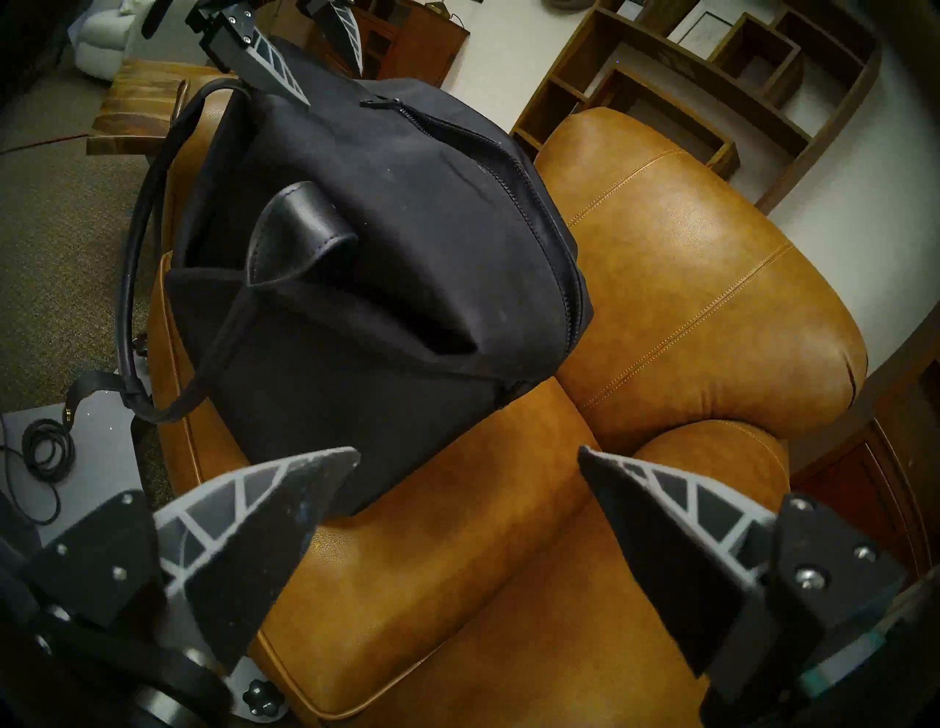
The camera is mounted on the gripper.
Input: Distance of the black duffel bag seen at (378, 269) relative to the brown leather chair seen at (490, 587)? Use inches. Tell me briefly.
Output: Best guess: 12.2 in.
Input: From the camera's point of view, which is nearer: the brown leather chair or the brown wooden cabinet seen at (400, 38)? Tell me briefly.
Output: The brown leather chair is closer to the camera.
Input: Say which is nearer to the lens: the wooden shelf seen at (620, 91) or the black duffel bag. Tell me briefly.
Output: The closer one is the black duffel bag.
